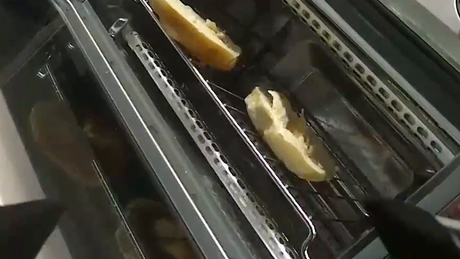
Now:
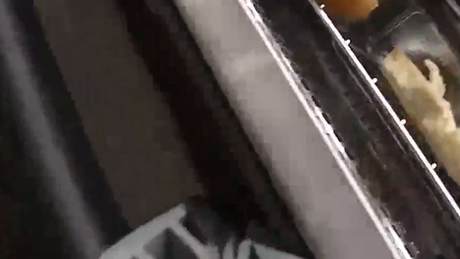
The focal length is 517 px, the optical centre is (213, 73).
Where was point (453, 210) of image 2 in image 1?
[285, 192]
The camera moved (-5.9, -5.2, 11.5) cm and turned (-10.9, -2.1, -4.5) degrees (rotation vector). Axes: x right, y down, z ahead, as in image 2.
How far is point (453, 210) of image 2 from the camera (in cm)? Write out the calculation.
In image 1: (285, 192)
Lens distortion: too large to triangulate
Estimated depth ≈ 23.8 cm
